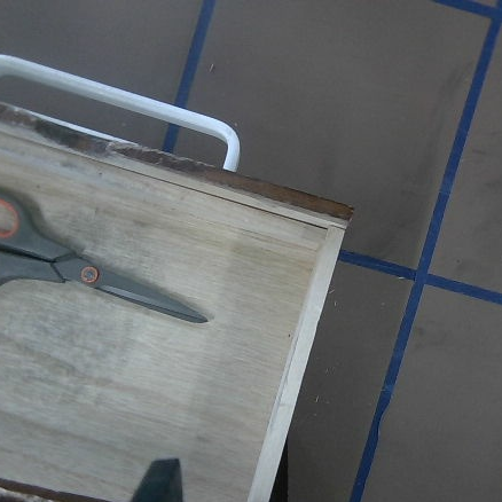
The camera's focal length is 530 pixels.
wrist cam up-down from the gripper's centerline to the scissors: 6 centimetres up.
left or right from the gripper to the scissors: Left.
